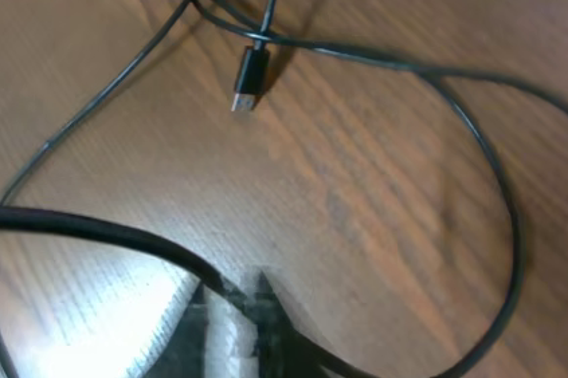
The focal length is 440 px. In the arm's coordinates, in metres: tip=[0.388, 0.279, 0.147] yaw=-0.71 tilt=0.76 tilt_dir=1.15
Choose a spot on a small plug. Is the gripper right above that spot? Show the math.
Small plug: pixel (257, 56)
Spot straight below the gripper: (295, 298)
Offset right in the picture ≈ -0.015 m
Offset up in the picture ≈ 0.137 m
Picture right, in the arm's axes = (cos(yaw), sin(yaw)) = (cos(-0.71), sin(-0.71)) = (0.758, -0.652)
Picture up, in the arm's axes = (-sin(yaw), cos(yaw)) = (0.652, 0.758)
Move = offset right * picture right + offset up * picture up = -0.015 * (0.758, -0.652) + 0.137 * (0.652, 0.758) = (0.078, 0.114) m
Goal = tip + move = (0.388, 0.279) + (0.078, 0.114) = (0.466, 0.393) m
Distance to move = sqrt(0.078^2 + 0.114^2) = 0.138 m
Lined up (within 0.02 m)? 0.138 >= 0.02, so no
